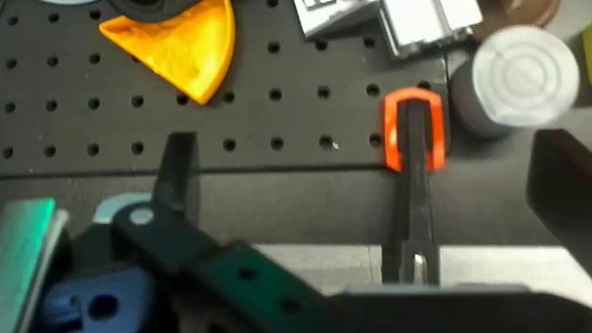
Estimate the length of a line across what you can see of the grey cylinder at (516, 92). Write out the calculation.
Physical span ≈ 4.3 cm
Edge pixels: (502, 29), (524, 128)
Span in pixels = √((524 − 502)² + (128 − 29)²) = 101 px
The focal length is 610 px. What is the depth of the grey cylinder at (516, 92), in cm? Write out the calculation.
Depth = focal length × physical span ÷ span in pixels = 610 × 4.3 ÷ 101 = 26.0 cm
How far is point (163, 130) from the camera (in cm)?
33.0
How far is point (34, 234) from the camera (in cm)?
10.6
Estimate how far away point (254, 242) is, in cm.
32.4
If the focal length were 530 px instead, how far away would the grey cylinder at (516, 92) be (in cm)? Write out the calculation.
Depth = focal length × physical span ÷ span in pixels = 530 × 4.3 ÷ 101 = 22.6 cm
